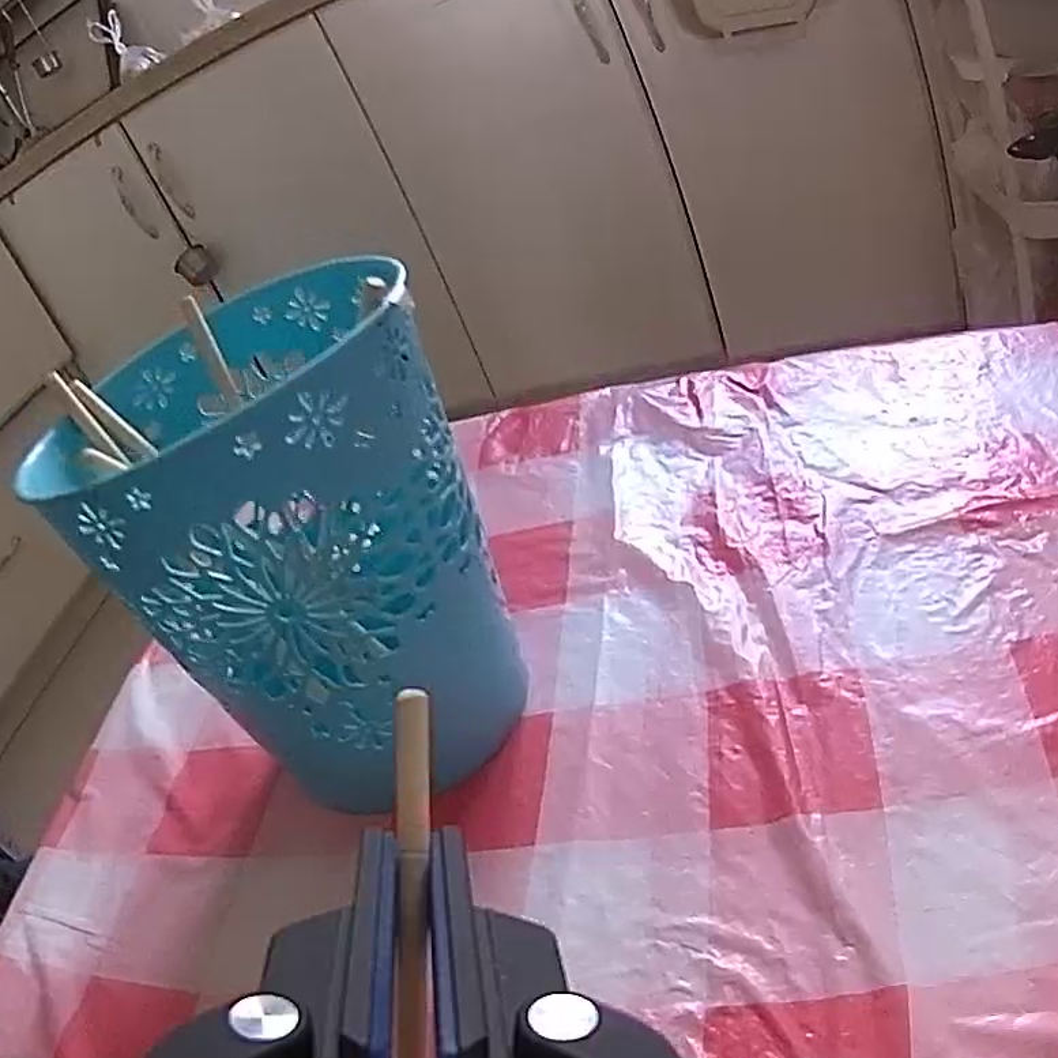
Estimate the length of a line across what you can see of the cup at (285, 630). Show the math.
Physical span: about 18.5 cm
Edge pixels: (186, 300), (340, 810)
Apparent span = sqrt((340 - 186)^2 + (810 - 300)^2) = 533 px
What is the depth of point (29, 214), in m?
1.189
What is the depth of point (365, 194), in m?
1.064
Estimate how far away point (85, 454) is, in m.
0.262
